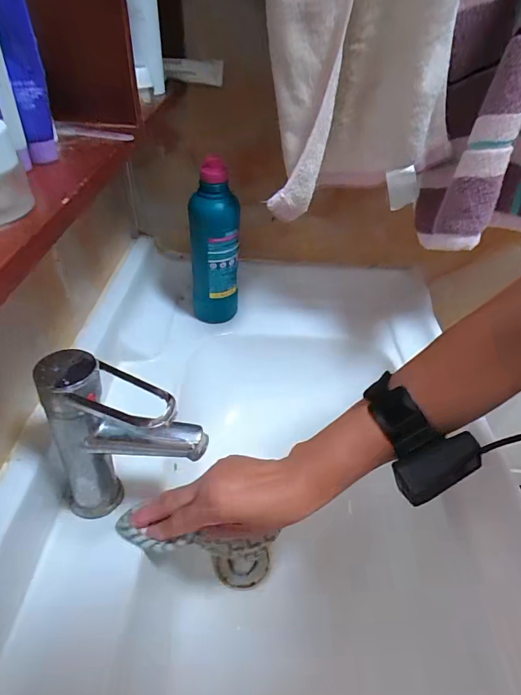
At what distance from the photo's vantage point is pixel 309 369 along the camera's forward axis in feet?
1.933

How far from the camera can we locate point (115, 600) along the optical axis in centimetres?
37.5

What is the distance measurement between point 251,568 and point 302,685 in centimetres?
14.7

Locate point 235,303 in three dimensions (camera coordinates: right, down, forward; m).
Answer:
(-0.038, -0.066, 0.613)

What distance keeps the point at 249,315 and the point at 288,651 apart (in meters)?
0.442

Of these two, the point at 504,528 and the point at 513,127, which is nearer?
the point at 513,127

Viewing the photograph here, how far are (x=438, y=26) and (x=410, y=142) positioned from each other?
0.317ft

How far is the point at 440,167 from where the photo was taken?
456 mm

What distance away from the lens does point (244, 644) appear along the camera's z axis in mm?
496

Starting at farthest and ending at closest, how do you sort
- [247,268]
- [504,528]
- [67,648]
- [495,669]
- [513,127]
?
[247,268]
[504,528]
[495,669]
[513,127]
[67,648]

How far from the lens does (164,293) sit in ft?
2.085

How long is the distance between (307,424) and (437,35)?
0.441 m

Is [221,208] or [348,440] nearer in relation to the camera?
[348,440]

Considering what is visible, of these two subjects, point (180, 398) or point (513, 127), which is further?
point (180, 398)

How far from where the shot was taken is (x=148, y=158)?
0.569 m

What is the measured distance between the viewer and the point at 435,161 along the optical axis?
447mm

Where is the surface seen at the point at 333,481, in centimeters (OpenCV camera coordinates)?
(6.2, 11.3, 34.6)

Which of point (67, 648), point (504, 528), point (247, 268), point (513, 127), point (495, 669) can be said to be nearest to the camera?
point (67, 648)

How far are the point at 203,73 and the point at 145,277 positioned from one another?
28.3 centimetres

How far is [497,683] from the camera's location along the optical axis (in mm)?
452

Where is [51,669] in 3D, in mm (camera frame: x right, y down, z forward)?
(-164, 252, 321)

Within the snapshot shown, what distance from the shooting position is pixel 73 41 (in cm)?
34.5

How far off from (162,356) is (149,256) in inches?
7.20
